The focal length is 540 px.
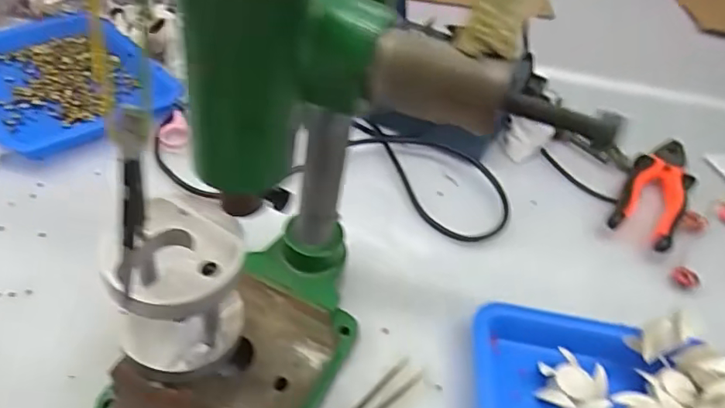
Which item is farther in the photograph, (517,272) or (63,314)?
(517,272)

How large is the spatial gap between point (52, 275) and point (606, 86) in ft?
2.119

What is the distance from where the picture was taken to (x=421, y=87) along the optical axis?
0.596 feet

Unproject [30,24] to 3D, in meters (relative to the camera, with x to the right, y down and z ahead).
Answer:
(-0.393, -0.213, 0.593)

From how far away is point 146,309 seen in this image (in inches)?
10.03

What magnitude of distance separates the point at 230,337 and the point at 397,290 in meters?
0.147

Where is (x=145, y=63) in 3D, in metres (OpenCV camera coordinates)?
(-0.239, -0.154, 0.564)

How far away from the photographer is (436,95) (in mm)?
184

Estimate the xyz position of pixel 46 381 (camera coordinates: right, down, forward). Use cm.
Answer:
(-20.0, 11.2, 31.9)

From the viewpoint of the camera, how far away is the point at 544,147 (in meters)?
0.566

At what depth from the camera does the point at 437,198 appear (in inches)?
19.45

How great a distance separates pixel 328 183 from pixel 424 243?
14.5 centimetres

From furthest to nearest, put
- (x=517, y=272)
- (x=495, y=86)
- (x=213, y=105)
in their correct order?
(x=517, y=272), (x=213, y=105), (x=495, y=86)

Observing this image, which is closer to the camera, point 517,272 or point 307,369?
point 307,369

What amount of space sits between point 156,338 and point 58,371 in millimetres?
81

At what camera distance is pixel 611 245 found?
0.494m

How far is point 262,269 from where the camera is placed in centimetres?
38.1

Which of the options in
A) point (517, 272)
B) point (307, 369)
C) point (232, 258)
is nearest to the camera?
point (232, 258)

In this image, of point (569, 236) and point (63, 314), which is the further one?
point (569, 236)

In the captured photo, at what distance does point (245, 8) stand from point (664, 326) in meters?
0.345

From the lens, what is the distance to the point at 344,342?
37.5 cm

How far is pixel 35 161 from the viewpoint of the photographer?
44.8 cm

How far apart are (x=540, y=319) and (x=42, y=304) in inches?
13.91
